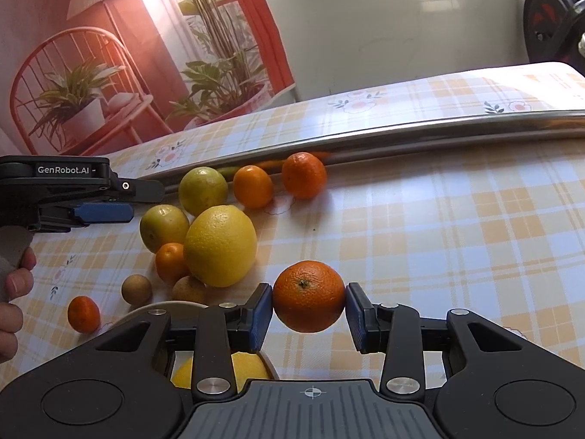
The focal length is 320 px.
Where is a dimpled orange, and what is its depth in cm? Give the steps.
Pixel: (309, 296)
Endpoints: (309, 260), (309, 332)
Span in the image = 332 - 260 = 72 px
Actual span ~ 3.0 cm
Distance = focal length * actual span / span in the image = 320 * 3.0 / 72 = 13.3 cm
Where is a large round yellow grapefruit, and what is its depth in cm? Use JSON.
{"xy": [220, 245], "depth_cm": 21.6}
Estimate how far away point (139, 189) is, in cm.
22.0
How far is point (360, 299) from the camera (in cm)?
11.4
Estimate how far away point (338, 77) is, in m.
1.328
